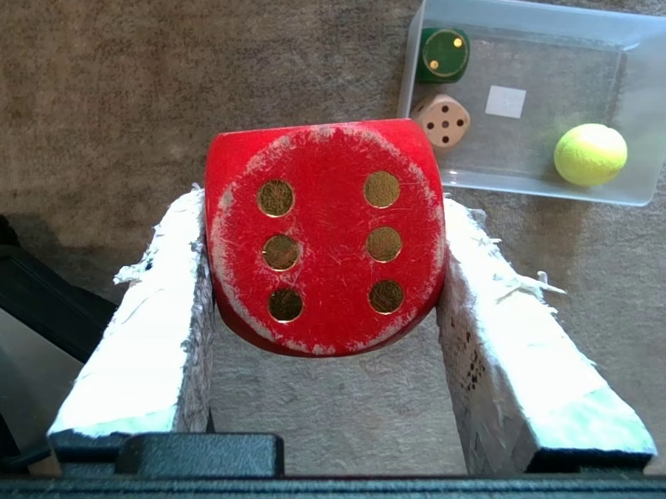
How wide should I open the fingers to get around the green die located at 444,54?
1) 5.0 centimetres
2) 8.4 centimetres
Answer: 1)
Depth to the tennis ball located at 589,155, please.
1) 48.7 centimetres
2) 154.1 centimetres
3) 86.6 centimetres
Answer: 1)
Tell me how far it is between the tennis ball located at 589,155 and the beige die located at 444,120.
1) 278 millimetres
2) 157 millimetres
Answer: 2)
